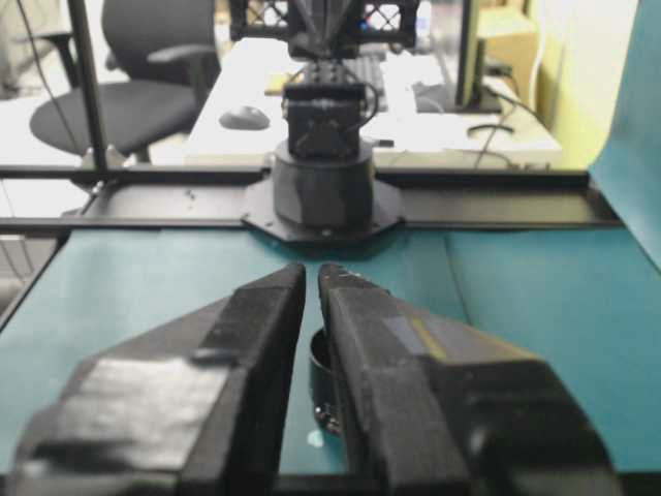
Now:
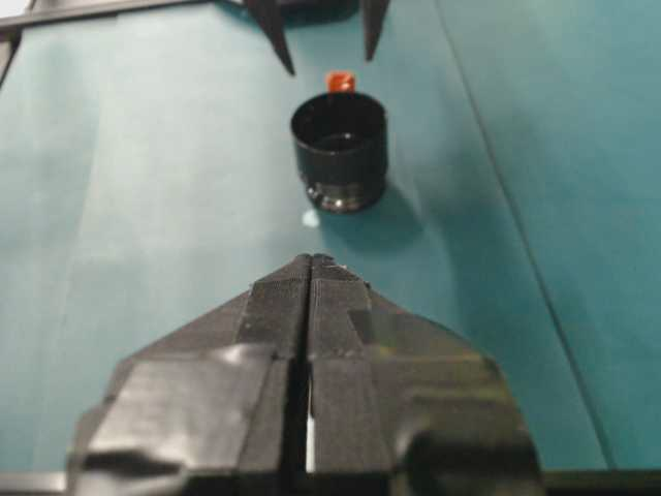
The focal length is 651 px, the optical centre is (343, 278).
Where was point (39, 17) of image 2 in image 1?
[90, 222]
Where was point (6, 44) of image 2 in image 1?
[53, 241]
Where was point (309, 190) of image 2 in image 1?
[317, 409]
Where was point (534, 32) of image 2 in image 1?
[537, 291]
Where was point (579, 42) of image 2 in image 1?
[578, 305]
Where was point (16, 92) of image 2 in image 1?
[55, 281]
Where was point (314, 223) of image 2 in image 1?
[318, 444]
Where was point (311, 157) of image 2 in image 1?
[323, 376]
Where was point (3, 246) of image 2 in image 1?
[8, 422]
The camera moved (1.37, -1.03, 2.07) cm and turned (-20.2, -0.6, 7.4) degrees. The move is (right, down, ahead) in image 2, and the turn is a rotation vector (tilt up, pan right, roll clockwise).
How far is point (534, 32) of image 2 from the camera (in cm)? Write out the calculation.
In image 1: (537, 291)
Lens distortion: small
Corrected for the turn = (537, 291) rotated by (20.2, 0.6, -7.4) degrees = (542, 25)
Shift in x = 542 - 534 = 8 px, too small to triangulate
Depth by eye ≈ 67.0 cm
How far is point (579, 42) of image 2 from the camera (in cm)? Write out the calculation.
In image 1: (578, 305)
Lens distortion: small
Corrected for the turn = (578, 305) rotated by (20.2, 0.6, -7.4) degrees = (586, 35)
Shift in x = 586 - 579 = 7 px, too small to triangulate
Depth by eye ≈ 65.0 cm
